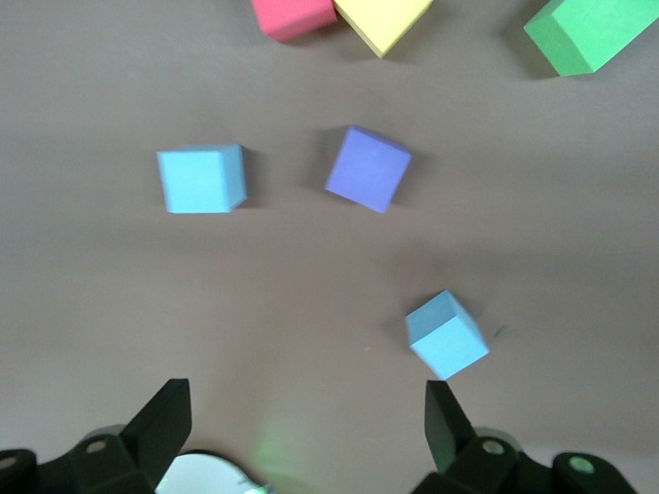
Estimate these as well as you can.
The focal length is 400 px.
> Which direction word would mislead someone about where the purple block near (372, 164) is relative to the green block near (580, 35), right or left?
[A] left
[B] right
B
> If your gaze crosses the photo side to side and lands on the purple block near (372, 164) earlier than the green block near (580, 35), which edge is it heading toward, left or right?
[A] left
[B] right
B
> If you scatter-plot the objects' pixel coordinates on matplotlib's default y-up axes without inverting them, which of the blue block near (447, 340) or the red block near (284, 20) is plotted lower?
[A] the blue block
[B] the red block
B
